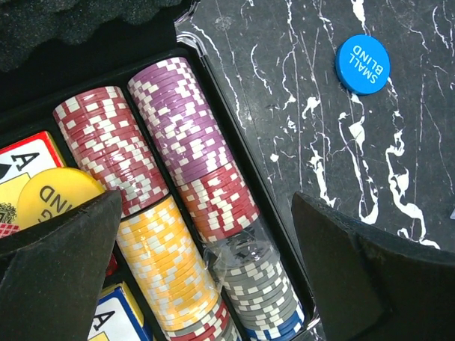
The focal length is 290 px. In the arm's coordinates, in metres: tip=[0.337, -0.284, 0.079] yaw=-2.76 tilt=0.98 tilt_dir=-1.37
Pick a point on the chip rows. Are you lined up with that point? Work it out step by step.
Chip rows: at (208, 199)
Where the gripper would land if it went straight down: (199, 198)
Offset right in the image ≈ 0.005 m
Offset up in the image ≈ -0.001 m
Image right, in the arm's axes = (cos(yaw), sin(yaw)) = (cos(-2.76), sin(-2.76)) = (-0.928, -0.372)
Image up, in the arm's axes = (-sin(yaw), cos(yaw)) = (0.372, -0.928)
Move = offset right * image right + offset up * image up = 0.005 * (-0.928, -0.372) + (-0.001) * (0.372, -0.928) = (-0.005, -0.001) m
New position = tip + move = (0.337, -0.284) + (-0.005, -0.001) = (0.332, -0.285) m
Distance to move = sqrt((-0.005)^2 + (-0.001)^2) = 0.005 m
Lined up (within 0.02 m)? 0.005 < 0.02, so yes
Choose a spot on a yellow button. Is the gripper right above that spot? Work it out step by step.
Yellow button: at (51, 195)
Where the gripper would land if it went straight down: (199, 198)
Offset right in the image ≈ -0.077 m
Offset up in the image ≈ 0.001 m
Image right, in the arm's axes = (cos(yaw), sin(yaw)) = (cos(-2.76), sin(-2.76)) = (-0.928, -0.372)
Image up, in the arm's axes = (-sin(yaw), cos(yaw)) = (0.372, -0.928)
Move = offset right * image right + offset up * image up = -0.077 * (-0.928, -0.372) + 0.001 * (0.372, -0.928) = (0.072, 0.028) m
New position = tip + move = (0.337, -0.284) + (0.072, 0.028) = (0.409, -0.256) m
Distance to move = sqrt(0.072^2 + 0.028^2) = 0.077 m
Lined up (within 0.02 m)? 0.077 >= 0.02, so no
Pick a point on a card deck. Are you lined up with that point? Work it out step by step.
Card deck: at (6, 169)
Where the gripper would land if it went straight down: (199, 198)
Offset right in the image ≈ -0.103 m
Offset up in the image ≈ 0.014 m
Image right, in the arm's axes = (cos(yaw), sin(yaw)) = (cos(-2.76), sin(-2.76)) = (-0.928, -0.372)
Image up, in the arm's axes = (-sin(yaw), cos(yaw)) = (0.372, -0.928)
Move = offset right * image right + offset up * image up = -0.103 * (-0.928, -0.372) + 0.014 * (0.372, -0.928) = (0.101, 0.025) m
New position = tip + move = (0.337, -0.284) + (0.101, 0.025) = (0.438, -0.259) m
Distance to move = sqrt(0.101^2 + 0.025^2) = 0.104 m
Lined up (within 0.02 m)? 0.104 >= 0.02, so no
